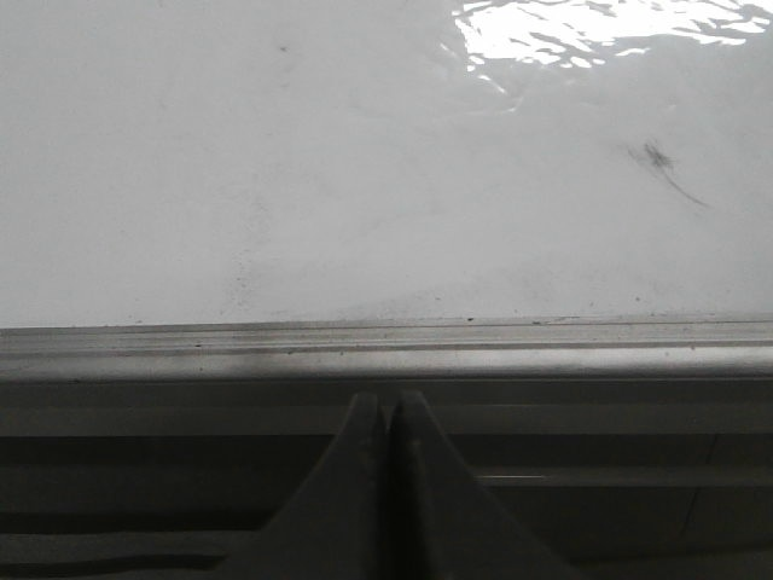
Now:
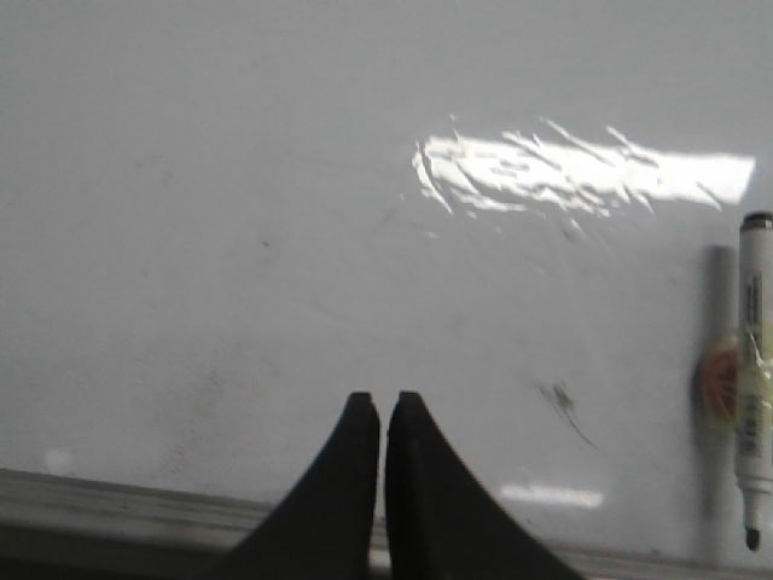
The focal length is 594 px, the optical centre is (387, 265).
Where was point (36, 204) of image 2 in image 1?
[38, 56]
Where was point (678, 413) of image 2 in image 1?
out of view
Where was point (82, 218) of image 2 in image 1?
[87, 60]
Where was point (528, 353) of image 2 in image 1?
[610, 113]
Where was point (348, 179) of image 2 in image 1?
out of view
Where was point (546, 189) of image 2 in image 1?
out of view
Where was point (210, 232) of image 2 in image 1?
[223, 48]
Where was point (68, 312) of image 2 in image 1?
[96, 161]
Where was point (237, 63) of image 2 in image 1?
out of view
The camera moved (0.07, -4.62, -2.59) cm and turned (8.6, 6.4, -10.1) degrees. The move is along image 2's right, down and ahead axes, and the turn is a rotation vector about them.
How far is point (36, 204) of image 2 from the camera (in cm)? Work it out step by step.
In image 1: (38, 56)
Lens distortion: small
Without the rotation = (38, 56) rotated by (-8.6, -6.4, 10.1) degrees = (-1, 77)
Disparity in y = 77 - 204 = -127 px
Pixels from centre = 77 - 265 = -188 px
Depth = (focal length * move down - pixels from centre * move ahead) / disparity = (594 * (-4.62) - (-188) * (-2.59)) / (-127) = (-2744.28 - 486.92) / (-127) = -3231.2 / (-127) = 25.4 cm
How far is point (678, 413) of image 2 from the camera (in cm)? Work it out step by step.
In image 1: out of view, so can't triangulate
Depth by eye ~ 25.5 cm
